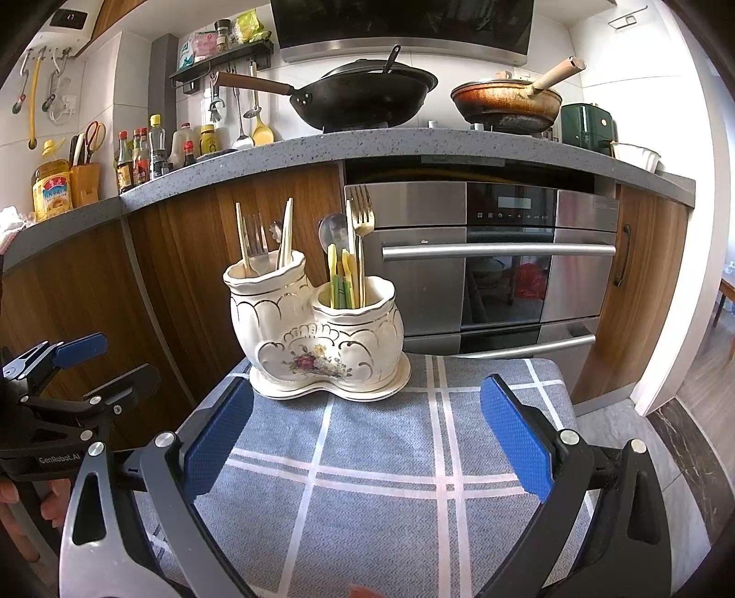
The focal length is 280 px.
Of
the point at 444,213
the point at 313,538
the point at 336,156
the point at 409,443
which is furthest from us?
the point at 444,213

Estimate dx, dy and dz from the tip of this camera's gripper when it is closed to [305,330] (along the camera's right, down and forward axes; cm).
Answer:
(-5.4, -1.1, 12.3)

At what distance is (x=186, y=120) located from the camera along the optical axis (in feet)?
2.50

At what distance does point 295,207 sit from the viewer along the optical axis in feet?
1.39

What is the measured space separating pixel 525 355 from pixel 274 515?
0.51m

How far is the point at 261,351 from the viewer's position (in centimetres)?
24.9

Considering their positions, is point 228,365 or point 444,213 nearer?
point 444,213

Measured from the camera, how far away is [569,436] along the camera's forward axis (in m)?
0.06

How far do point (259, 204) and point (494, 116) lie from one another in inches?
22.87

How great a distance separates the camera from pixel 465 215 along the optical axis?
0.43m

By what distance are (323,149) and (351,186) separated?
0.08m

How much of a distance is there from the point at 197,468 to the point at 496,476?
0.745ft

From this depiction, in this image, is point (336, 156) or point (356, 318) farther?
point (336, 156)

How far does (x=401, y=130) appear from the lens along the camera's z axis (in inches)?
13.69

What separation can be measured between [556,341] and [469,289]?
0.27 m

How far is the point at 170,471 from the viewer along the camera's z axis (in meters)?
0.05

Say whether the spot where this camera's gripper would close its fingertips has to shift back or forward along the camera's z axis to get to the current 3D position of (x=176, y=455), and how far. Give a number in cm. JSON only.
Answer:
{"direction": "back", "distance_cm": 6.9}

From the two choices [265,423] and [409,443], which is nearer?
[409,443]

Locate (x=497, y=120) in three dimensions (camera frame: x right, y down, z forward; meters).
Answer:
(0.328, -0.445, 0.535)

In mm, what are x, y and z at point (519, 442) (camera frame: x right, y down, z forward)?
(51, 46, 73)

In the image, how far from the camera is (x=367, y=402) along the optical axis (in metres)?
0.29

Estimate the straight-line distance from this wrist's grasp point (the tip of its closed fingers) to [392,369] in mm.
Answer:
149

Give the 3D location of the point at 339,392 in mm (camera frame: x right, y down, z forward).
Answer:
(-25, 91, 275)

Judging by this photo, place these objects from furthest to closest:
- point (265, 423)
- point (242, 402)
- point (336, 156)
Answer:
point (336, 156), point (265, 423), point (242, 402)

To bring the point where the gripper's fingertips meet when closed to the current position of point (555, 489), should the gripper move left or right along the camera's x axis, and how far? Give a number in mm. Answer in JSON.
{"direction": "right", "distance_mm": 46}

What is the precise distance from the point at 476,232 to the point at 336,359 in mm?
332

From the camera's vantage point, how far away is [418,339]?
0.53 m
